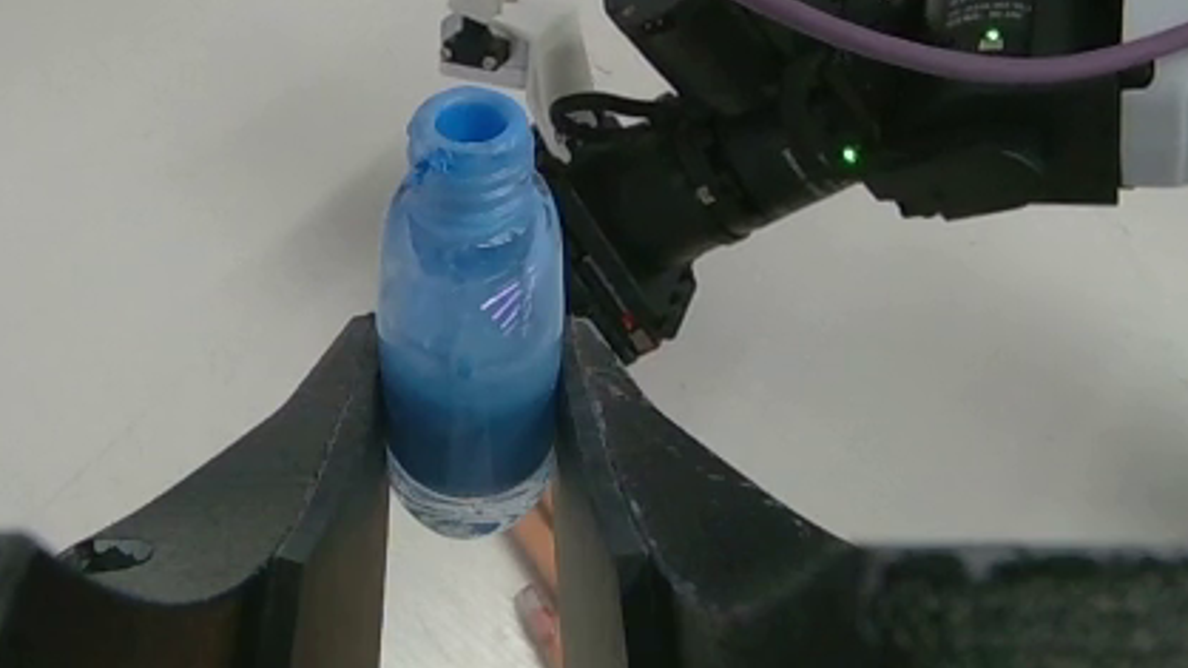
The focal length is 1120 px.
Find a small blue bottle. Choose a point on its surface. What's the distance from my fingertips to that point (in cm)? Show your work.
Where the fingertips would meet: pixel (475, 342), depth ≈ 14.9 cm
Small blue bottle: pixel (470, 254), depth ≈ 10.5 cm
Forward = object depth - fingertip depth = 10.5 - 14.9 = -4.4 cm
Right of the fingertips ≈ 0.0 cm
Down from the fingertips ≈ -1.3 cm
Total distance = √(forward² + right² + down²) = √((-4.4)² + 0.0² + (-1.3)²) = 4.6 cm
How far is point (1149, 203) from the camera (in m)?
0.693
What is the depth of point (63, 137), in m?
0.588
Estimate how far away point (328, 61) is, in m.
0.638
